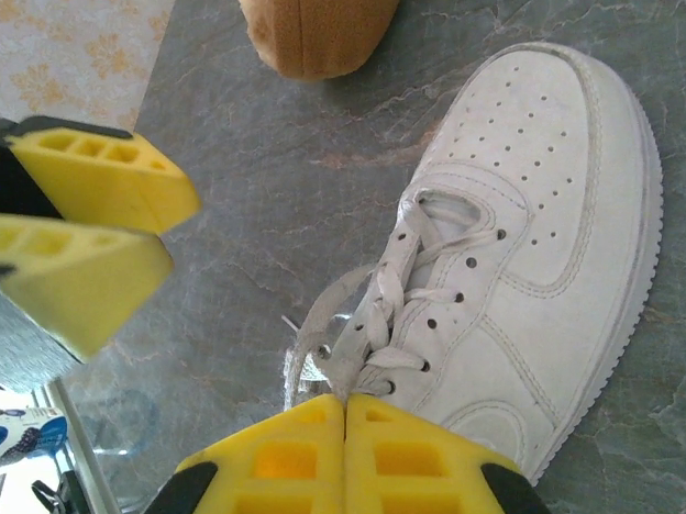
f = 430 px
How far is the point at <394, 141> from me, looking through this camera?
Roughly 26.7cm
distance from camera to the point at <187, 403>?
Roughly 37.6cm
Farther one, the point at <471, 367> or the point at <256, 411>?
The point at <256, 411>
Where along the depth axis is the point at <577, 349>, counting from the camera?
Roughly 14.8cm
If I'm looking through this camera, how far away is the point at <485, 298>?
Roughly 14.7cm
How far away does the point at <453, 298> sit from the point where this was shot?
Roughly 14.8cm
Can you measure the point at <453, 298> to the point at <394, 141>?
Roughly 14.8cm
